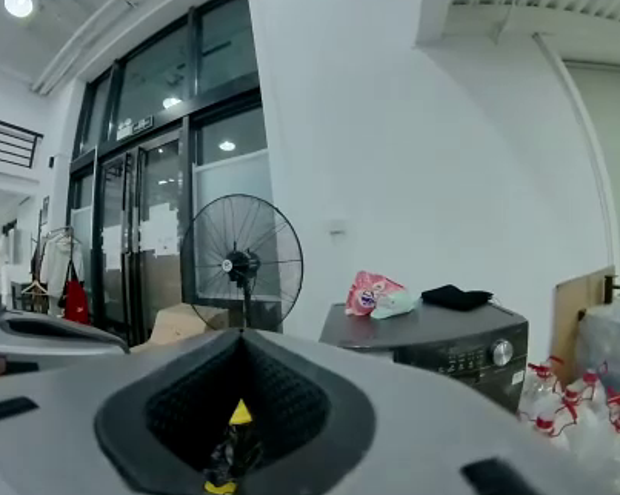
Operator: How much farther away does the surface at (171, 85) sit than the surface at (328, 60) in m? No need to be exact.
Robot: about 0.7 metres
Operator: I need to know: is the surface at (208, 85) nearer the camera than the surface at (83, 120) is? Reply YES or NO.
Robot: YES
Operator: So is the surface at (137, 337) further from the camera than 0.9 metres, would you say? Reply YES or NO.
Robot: YES
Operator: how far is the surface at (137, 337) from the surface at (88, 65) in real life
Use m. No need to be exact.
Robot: about 4.7 metres
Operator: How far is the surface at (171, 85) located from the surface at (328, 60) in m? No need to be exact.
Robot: about 2.1 metres
